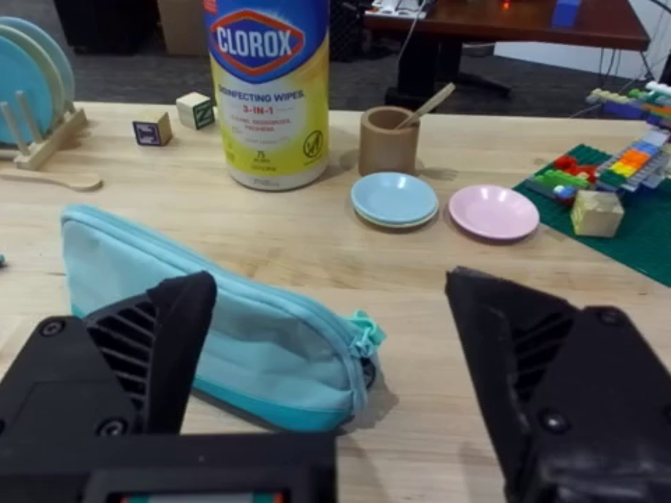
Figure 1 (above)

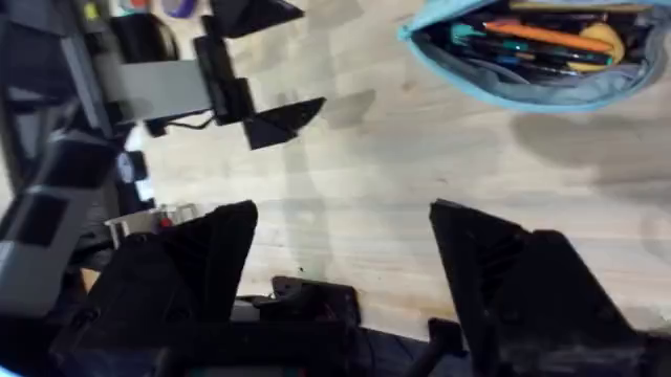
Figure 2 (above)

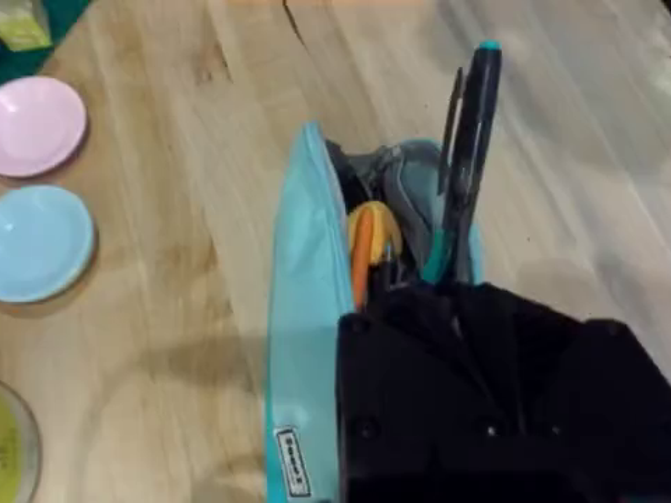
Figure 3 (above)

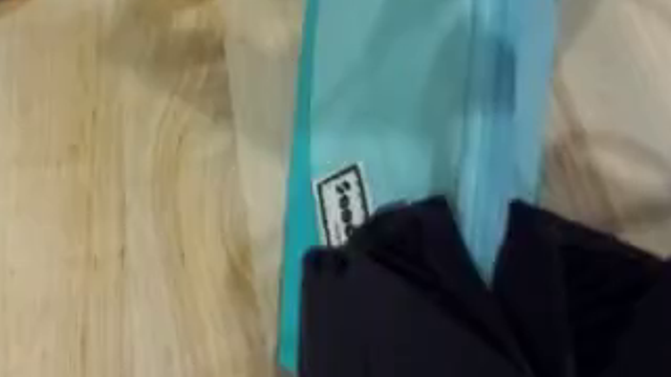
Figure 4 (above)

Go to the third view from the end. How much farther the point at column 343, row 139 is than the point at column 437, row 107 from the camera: 105 mm.
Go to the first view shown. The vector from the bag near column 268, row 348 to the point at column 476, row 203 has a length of 279 mm.
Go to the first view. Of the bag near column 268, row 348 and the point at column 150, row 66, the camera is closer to the bag near column 268, row 348.
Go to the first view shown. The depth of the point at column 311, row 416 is 293 mm.
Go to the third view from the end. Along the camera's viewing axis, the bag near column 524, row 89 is 345 mm out.
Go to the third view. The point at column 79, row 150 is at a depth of 358 mm.
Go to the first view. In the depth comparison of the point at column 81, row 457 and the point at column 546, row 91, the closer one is the point at column 81, row 457.
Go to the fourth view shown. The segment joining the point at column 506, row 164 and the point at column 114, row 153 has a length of 174 mm.
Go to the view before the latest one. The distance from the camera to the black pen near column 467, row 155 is 192 mm.
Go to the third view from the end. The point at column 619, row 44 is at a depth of 326 mm.
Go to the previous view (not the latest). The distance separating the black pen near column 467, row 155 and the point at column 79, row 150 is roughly 287 mm.
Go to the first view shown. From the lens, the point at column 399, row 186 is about 489 mm away.
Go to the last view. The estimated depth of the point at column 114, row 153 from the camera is 298 mm.
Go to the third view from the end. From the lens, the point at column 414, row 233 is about 532 mm away.
